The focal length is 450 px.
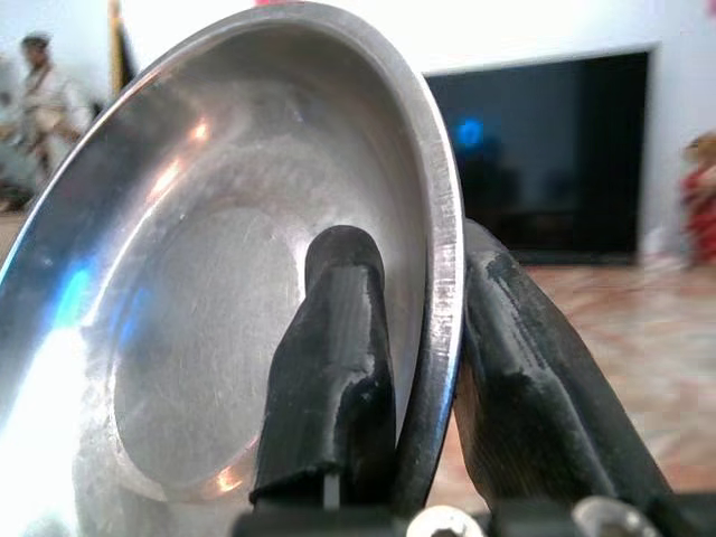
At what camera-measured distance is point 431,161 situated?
0.248 feet

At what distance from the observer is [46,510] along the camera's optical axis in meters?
0.143

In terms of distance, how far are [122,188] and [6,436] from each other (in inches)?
3.77

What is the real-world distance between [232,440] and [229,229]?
0.067 meters

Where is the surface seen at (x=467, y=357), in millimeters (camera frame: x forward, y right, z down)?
(64, 15, 13)

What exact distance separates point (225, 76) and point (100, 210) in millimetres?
77

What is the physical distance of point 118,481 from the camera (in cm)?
14.0

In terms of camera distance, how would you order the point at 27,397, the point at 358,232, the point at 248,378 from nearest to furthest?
1. the point at 358,232
2. the point at 248,378
3. the point at 27,397

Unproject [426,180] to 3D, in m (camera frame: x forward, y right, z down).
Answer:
(0.075, 0.011, -0.014)

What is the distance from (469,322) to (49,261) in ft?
0.572

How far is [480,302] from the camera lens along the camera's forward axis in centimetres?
6.6

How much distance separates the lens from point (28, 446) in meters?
0.152

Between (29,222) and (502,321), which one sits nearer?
(502,321)

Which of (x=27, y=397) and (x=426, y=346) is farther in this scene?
(x=27, y=397)

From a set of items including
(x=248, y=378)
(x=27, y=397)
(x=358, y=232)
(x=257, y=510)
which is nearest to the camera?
(x=257, y=510)

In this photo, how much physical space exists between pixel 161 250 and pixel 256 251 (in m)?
0.054

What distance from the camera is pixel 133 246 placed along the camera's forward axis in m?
0.178

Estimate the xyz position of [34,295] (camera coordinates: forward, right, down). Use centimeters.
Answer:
(17.0, -12.5, 1.2)

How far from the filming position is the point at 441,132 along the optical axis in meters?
0.078

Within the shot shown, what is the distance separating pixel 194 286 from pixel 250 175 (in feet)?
0.139

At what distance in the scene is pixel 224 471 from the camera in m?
0.120

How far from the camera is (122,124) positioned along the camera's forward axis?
0.553ft

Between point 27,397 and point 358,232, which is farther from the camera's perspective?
point 27,397
